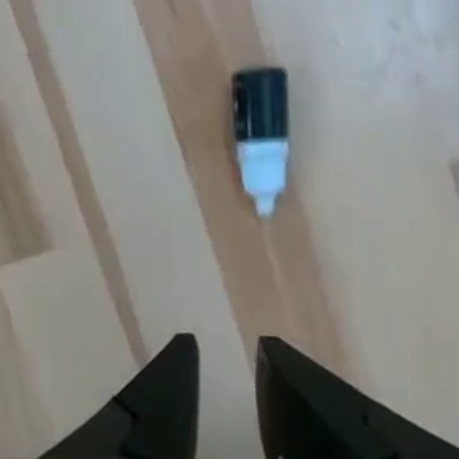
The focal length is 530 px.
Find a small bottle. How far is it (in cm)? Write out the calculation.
Pixel: (259, 84)
Edges: (259, 68), (263, 217)
Size in pixels = √((263 − 259)² + (217 − 68)²) = 149 px
Real size ≈ 5.1 cm
Depth = focal length × real size / size in pixels = 530 × 5.1 / 149 = 18.1 cm
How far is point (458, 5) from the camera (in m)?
0.177
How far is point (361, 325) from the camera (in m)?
0.200
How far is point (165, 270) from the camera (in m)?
0.205
